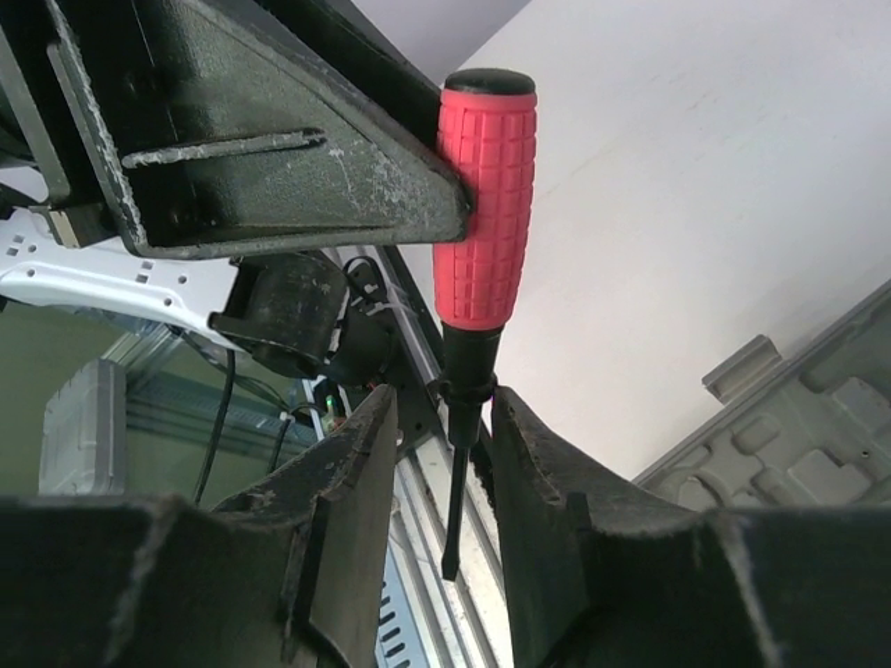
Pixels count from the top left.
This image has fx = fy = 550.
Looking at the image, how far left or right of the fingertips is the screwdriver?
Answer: 0.4 inches to the right
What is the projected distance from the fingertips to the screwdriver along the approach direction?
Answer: Roughly 0.7 inches
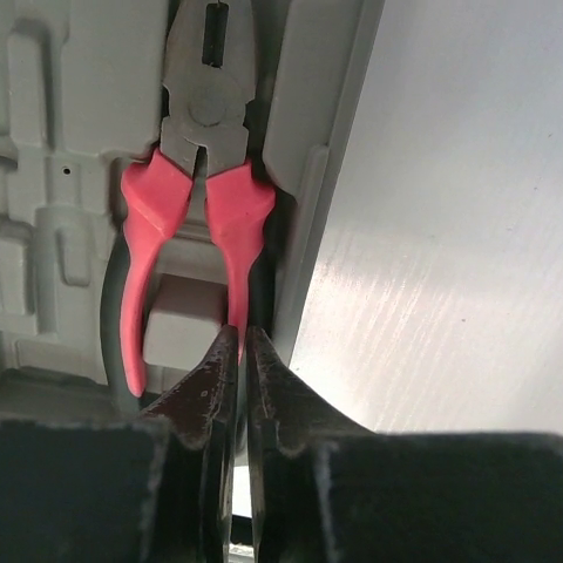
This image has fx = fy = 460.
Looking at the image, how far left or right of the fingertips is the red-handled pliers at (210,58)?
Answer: 0.3 inches to the left
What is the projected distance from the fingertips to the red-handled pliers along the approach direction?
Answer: Roughly 1.3 inches
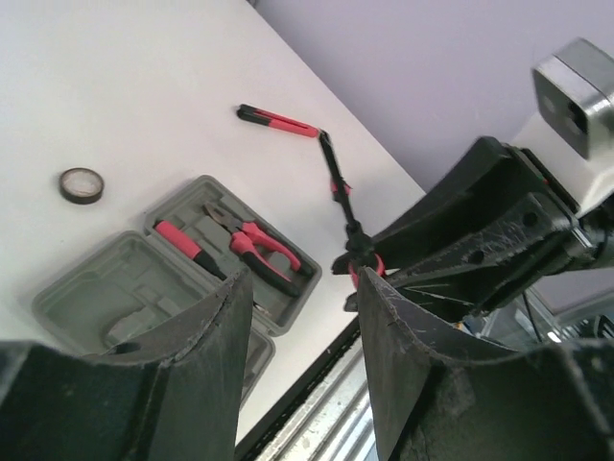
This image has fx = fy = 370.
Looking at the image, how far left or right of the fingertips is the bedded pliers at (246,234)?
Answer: 3.0 inches to the left
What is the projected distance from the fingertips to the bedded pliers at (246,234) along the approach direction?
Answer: Roughly 8.4 inches
